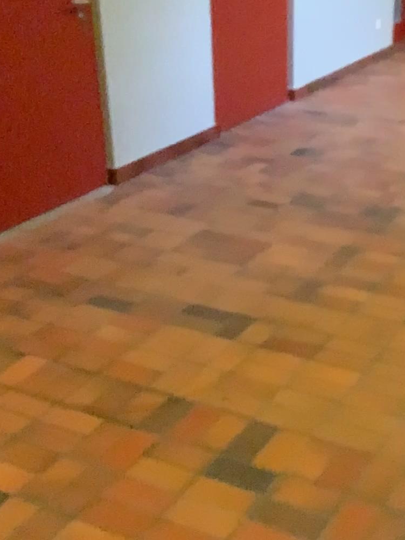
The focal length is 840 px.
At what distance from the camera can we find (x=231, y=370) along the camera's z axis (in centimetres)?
292

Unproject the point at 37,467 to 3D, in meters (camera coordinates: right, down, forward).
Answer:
(-0.47, 0.57, 2.48)

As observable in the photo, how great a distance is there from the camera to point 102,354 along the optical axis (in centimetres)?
307

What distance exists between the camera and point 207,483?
2370mm

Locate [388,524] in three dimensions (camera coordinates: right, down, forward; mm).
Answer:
(484, 661, 2166)

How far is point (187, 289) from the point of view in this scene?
3546 millimetres

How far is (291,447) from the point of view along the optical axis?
251 centimetres

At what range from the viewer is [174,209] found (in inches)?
176

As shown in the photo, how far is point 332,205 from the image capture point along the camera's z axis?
4416 mm

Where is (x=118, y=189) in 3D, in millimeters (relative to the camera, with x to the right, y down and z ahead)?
(-474, -458, 4819)

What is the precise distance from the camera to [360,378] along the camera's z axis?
111 inches

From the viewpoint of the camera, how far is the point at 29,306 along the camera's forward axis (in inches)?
137

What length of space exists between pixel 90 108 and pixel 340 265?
1781 mm
